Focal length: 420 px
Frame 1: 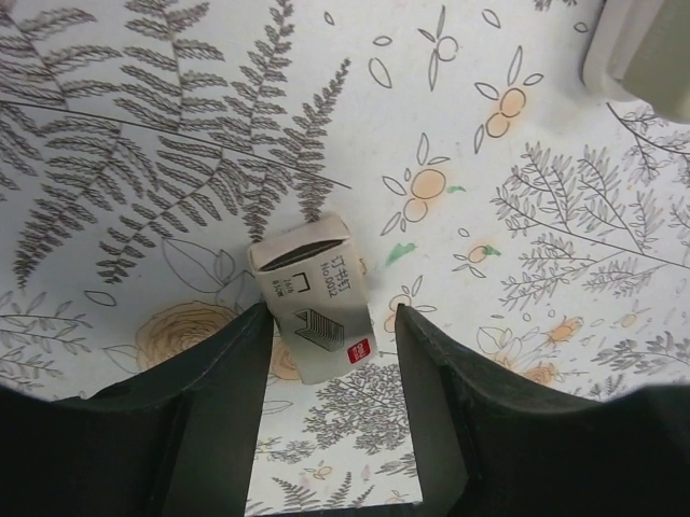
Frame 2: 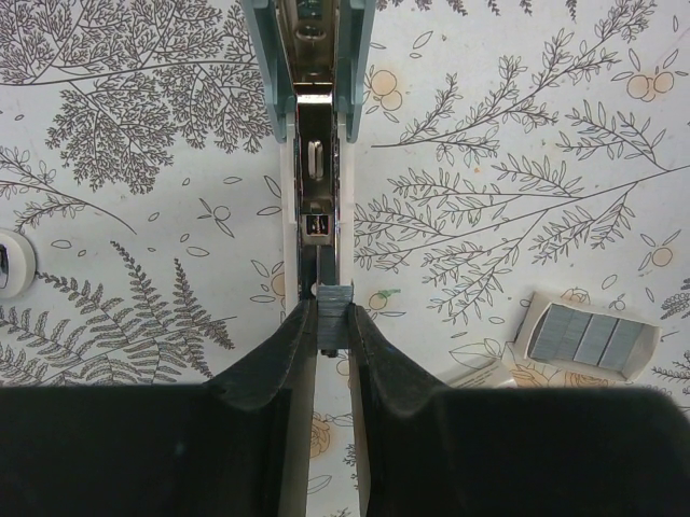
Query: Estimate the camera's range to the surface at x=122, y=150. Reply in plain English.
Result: I'd say 0.174 m.
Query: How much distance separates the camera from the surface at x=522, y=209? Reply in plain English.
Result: Estimated at 0.185 m.
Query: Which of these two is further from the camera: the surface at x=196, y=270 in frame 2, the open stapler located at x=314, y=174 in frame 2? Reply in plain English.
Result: It would be the surface at x=196, y=270 in frame 2.
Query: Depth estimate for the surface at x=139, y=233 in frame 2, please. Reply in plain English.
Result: The surface at x=139, y=233 in frame 2 sits about 0.184 m away.
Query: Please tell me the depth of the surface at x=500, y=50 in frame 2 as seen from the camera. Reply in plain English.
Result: Looks like 0.167 m.
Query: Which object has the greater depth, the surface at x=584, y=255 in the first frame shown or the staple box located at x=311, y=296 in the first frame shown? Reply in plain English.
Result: The surface at x=584, y=255 in the first frame shown lies farther out.
